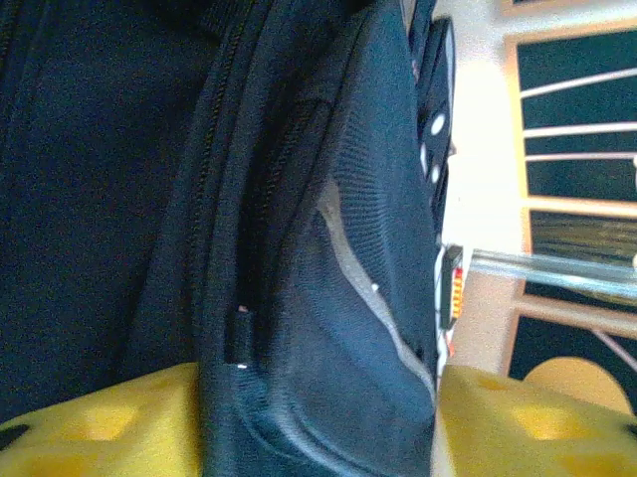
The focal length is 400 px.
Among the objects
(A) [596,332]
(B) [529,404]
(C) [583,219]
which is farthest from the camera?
(A) [596,332]

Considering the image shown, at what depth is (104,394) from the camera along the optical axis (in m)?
0.074

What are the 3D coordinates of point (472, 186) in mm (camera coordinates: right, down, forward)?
(256, -90, 646)

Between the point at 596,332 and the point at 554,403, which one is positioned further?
the point at 596,332

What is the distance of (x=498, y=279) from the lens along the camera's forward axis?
0.864m

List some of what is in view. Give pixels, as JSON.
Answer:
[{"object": "bag", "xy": [327, 328]}]

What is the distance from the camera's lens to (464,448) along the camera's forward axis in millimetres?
81

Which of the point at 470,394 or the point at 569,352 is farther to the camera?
the point at 569,352

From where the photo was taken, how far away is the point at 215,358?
80 millimetres

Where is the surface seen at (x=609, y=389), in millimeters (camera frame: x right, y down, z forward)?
(533, 270, 710)

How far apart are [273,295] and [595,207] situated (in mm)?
660

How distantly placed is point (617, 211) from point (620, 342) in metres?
0.303

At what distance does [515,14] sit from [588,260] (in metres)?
0.592

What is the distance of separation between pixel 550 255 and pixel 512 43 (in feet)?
1.830

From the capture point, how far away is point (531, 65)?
0.394 m

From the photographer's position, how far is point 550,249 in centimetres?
76.9

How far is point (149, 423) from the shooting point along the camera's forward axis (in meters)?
0.064

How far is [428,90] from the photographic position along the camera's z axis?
282 millimetres
